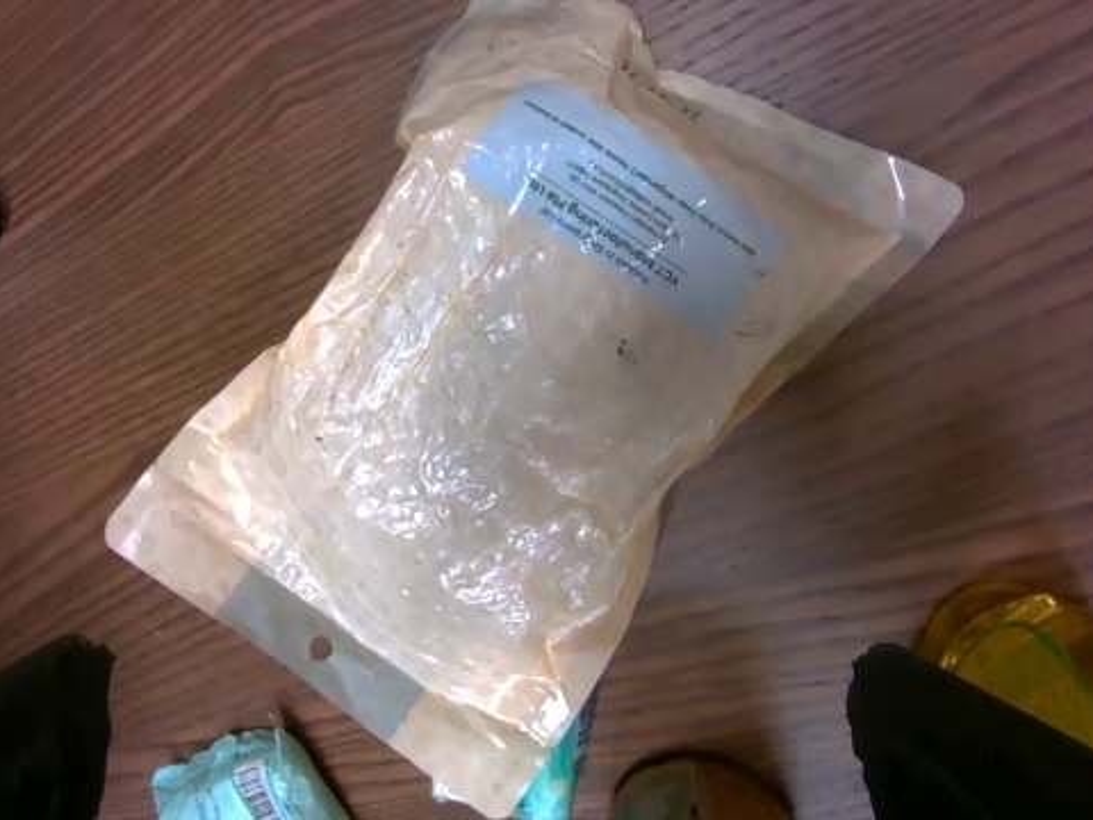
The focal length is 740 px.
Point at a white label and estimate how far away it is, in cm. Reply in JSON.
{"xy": [620, 194], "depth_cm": 18.4}
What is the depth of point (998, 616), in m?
0.204
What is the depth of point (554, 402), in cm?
19.8
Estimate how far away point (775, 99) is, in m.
0.203
